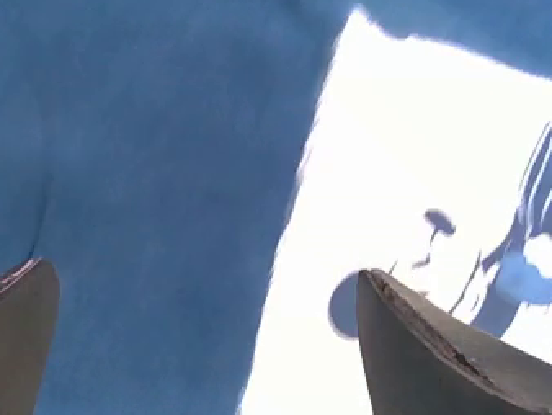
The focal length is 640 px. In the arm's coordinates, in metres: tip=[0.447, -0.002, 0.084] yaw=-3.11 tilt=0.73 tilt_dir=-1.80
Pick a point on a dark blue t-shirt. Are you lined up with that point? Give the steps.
Dark blue t-shirt: pixel (222, 61)
Where the gripper would land if lowered straight down: (165, 219)
Error right in the picture ≈ 0.019 m
Error up in the picture ≈ 0.052 m
Picture right, in the arm's axes = (cos(yaw), sin(yaw)) = (cos(-3.11), sin(-3.11)) = (-1.000, -0.032)
Picture up, in the arm's axes = (-sin(yaw), cos(yaw)) = (0.032, -1.000)
Move = error right * picture right + error up * picture up = 0.019 * (-1.000, -0.032) + 0.052 * (0.032, -1.000) = (-0.017, -0.053) m
New position = tip + move = (0.447, -0.002) + (-0.017, -0.053) = (0.430, -0.055) m
Length of the move = sqrt((-0.017)^2 + (-0.053)^2) = 0.056 m
Lined up (within 0.02 m)? 0.056 >= 0.02, so no
